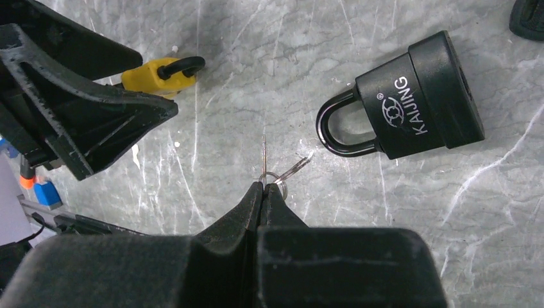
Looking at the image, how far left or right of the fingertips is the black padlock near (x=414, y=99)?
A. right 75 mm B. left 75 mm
A.

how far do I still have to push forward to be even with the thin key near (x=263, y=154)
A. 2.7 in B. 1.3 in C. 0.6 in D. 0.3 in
A.

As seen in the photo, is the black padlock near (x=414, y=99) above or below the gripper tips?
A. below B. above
B.

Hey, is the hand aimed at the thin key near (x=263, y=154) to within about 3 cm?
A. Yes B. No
B.

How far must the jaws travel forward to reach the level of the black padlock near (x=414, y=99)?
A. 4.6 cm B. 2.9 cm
B.

